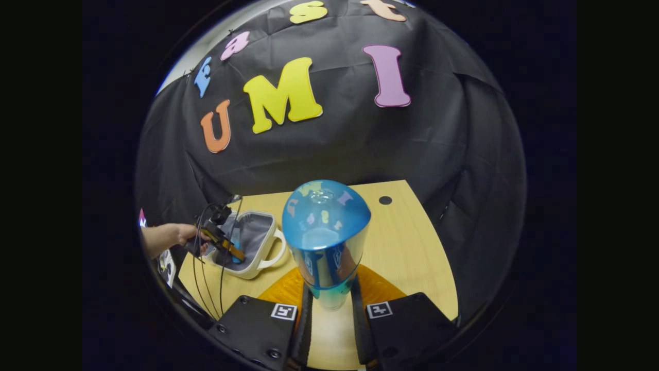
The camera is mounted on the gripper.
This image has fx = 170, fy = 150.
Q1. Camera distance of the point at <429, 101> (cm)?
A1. 53.4 centimeters

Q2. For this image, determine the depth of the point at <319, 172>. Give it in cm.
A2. 83.1 centimeters

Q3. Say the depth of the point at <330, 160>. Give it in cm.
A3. 77.9 centimeters

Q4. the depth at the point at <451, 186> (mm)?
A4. 791 millimeters

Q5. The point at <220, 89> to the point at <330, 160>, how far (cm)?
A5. 80.3 centimeters

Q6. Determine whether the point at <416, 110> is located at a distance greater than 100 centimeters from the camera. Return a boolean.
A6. false

